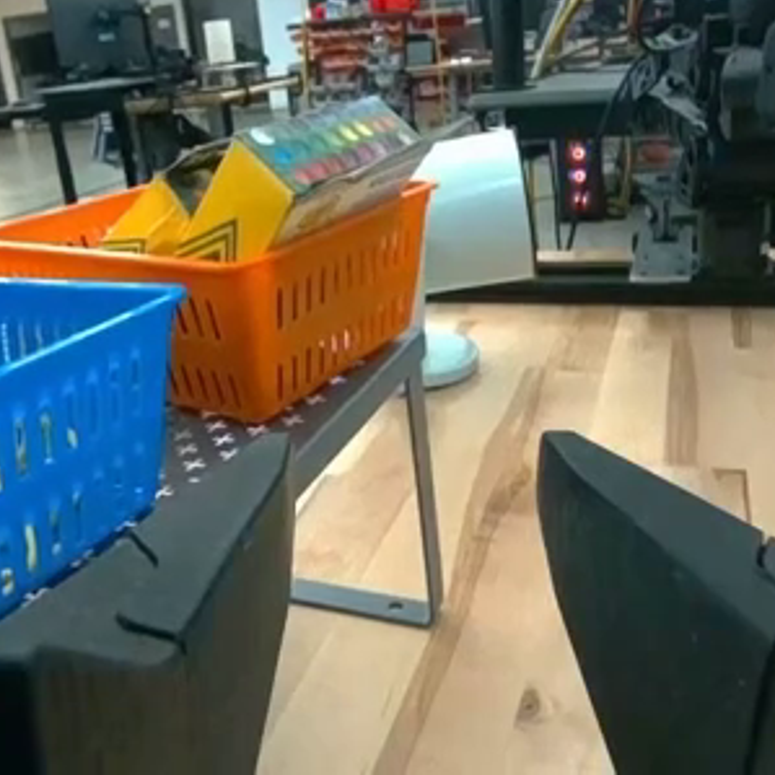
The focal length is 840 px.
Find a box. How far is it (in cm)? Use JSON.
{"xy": [304, 169], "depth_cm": 23.8}
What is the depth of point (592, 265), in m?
0.800
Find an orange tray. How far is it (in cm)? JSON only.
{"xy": [289, 312], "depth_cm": 25.7}
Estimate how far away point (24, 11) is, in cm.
480.5
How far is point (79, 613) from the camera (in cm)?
6.1
